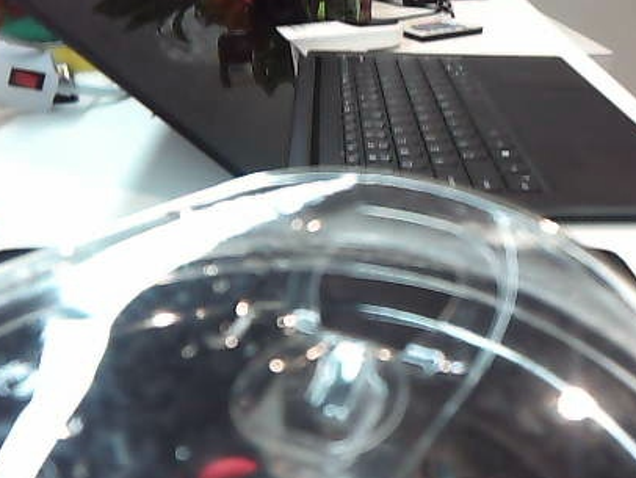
Taking depth into account, pixel [348, 386] and pixel [25, 76] are 36.2 cm apart.
The depth at pixel [348, 386] is 21.7 cm.
The segment joining pixel [530, 315] and pixel [549, 314] has a length of 0.7 cm.
Relative to the camera, pixel [530, 315] is deeper than pixel [370, 449] by 6.1 cm.
Between pixel [82, 154] and pixel [549, 314], the lens is nearest to pixel [549, 314].
Looking at pixel [25, 76] and pixel [289, 234], the camera sits closer to pixel [289, 234].
Pixel [370, 449] lies at a distance from pixel [82, 154] of about 31.9 cm.
